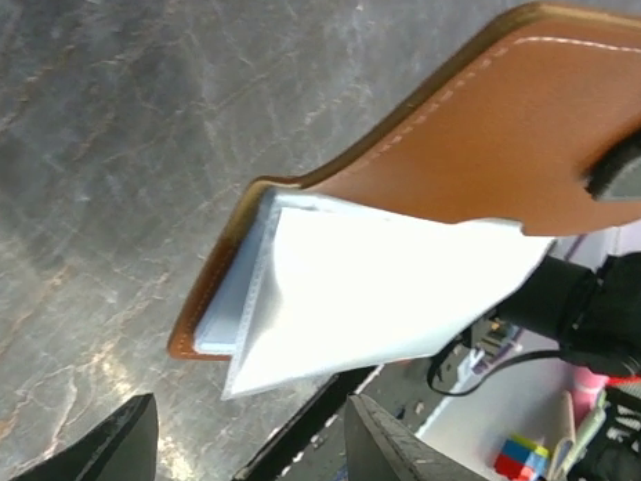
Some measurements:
fingertip distance (the tan-brown leather card holder @ (568, 72)): 9.6 cm
